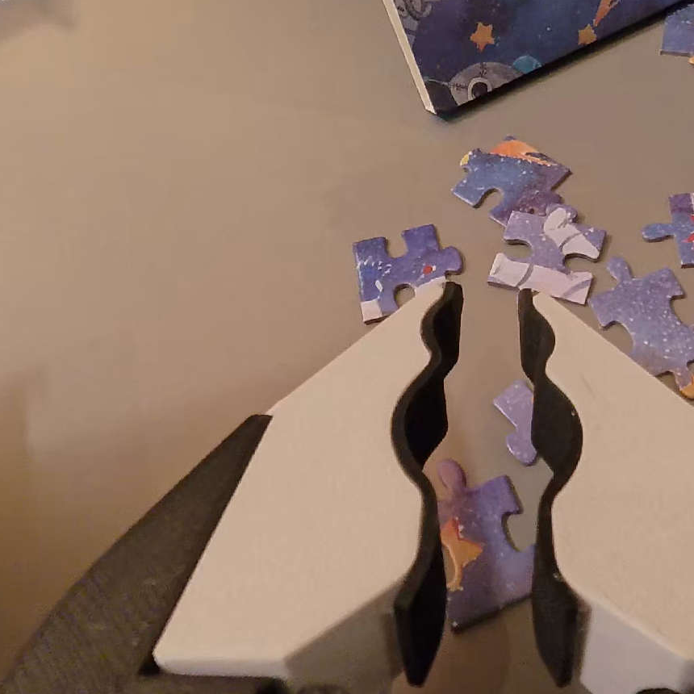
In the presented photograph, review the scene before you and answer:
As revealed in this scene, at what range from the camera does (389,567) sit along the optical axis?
0.241 feet

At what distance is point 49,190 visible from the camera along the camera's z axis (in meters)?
0.270

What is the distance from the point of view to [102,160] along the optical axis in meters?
0.271

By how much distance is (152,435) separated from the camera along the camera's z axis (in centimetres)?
20.8

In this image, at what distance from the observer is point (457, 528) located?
0.166 m

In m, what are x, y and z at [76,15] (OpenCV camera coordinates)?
(-0.108, -0.142, 0.319)

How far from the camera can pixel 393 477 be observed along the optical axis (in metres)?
0.086

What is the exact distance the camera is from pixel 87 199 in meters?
0.263

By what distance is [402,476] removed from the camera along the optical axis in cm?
8.5

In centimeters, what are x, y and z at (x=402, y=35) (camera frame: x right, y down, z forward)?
(2.1, -10.2, 21.7)

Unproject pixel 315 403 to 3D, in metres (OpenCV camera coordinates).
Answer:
(-0.003, 0.009, 0.102)

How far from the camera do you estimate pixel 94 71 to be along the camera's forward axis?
297 mm
